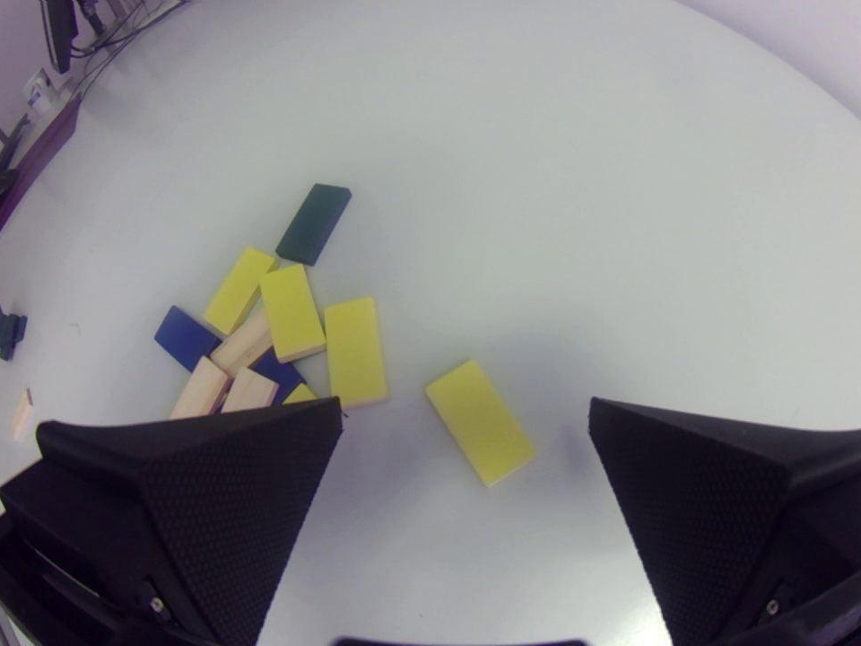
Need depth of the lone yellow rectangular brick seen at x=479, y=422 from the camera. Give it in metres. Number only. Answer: 0.137
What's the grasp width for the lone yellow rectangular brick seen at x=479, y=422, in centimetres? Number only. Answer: 2.2
